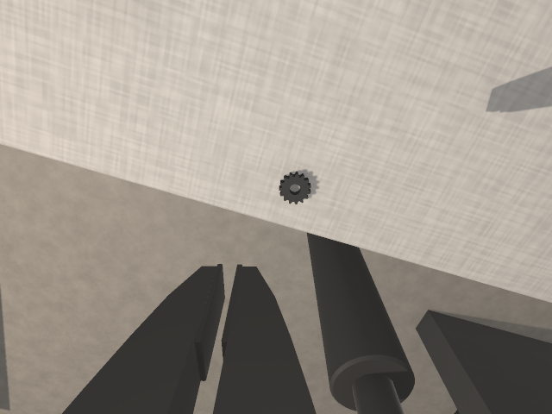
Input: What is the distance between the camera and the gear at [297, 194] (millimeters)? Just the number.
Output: 248
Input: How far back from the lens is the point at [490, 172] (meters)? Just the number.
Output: 0.244
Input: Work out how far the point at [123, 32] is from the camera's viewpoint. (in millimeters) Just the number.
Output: 209
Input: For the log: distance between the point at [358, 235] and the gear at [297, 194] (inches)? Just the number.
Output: 2.7
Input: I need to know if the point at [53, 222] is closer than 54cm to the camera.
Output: no
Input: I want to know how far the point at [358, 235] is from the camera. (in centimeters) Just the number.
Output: 27.0
